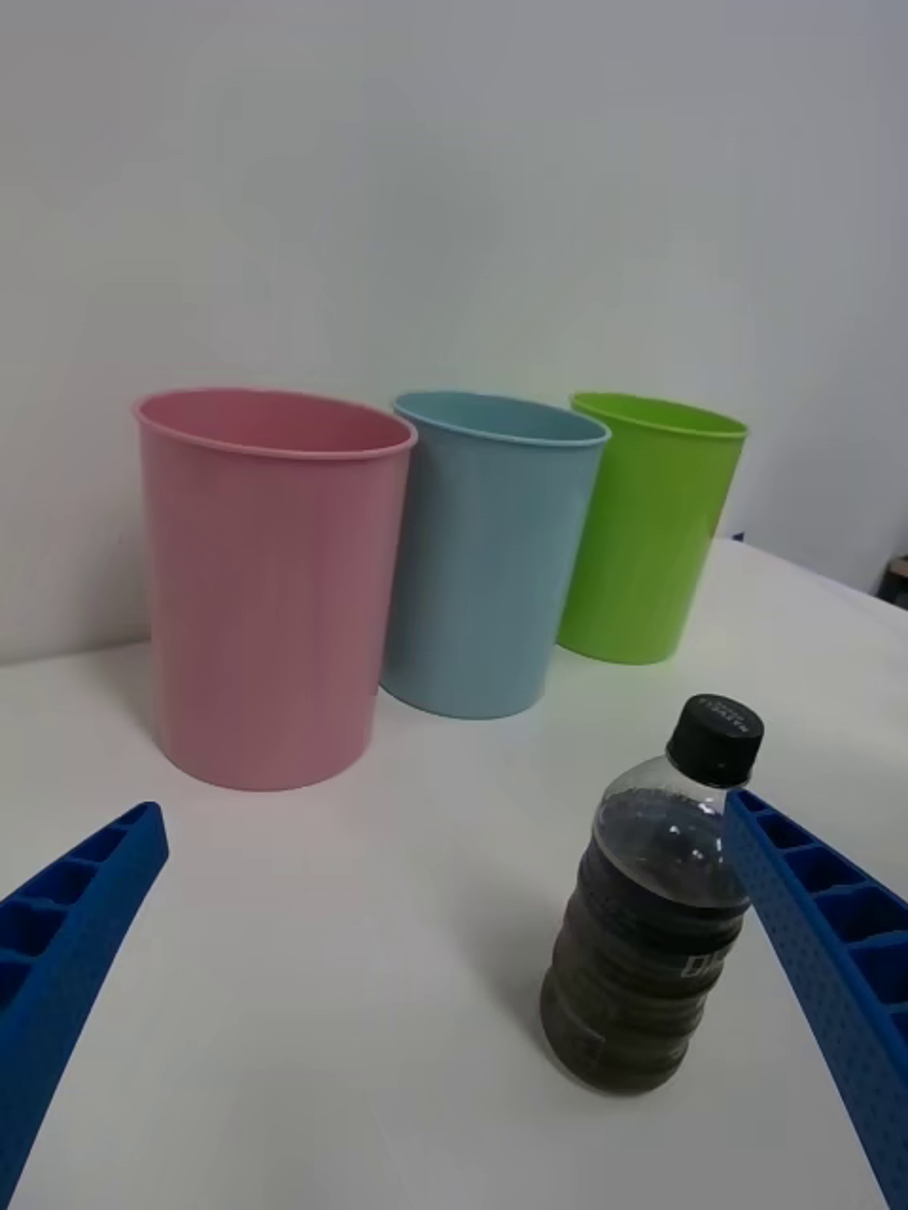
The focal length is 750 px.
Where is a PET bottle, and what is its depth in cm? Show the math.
Position in the image: (653, 927)
Opposite edges: (579, 868), (742, 918)
Apparent size = √((742 − 579)² + (918 − 868)²) = 170 px
Physical size ≈ 6.5 cm
Distance from the camera = focal length × physical size / apparent size = 750 × 6.5 / 170 = 28.7 cm
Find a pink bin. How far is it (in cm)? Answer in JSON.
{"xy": [267, 588], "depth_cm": 41.3}
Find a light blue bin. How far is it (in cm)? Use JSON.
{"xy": [488, 556], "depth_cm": 52.2}
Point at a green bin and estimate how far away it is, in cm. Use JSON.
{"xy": [653, 528], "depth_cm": 64.0}
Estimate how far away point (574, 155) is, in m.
0.64
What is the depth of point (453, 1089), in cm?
31.7
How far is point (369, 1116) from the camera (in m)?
0.30
